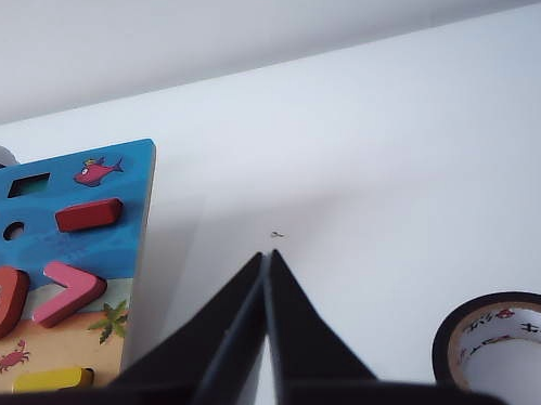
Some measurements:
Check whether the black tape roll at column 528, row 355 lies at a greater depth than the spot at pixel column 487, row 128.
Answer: No
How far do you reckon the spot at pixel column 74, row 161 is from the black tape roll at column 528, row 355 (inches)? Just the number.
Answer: 10.2
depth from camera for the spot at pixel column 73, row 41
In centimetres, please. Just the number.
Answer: 53.9
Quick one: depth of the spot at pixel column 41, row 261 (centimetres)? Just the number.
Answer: 26.6
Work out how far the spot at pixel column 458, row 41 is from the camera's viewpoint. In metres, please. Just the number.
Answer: 0.441
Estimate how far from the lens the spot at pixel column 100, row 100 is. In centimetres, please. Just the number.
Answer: 58.1
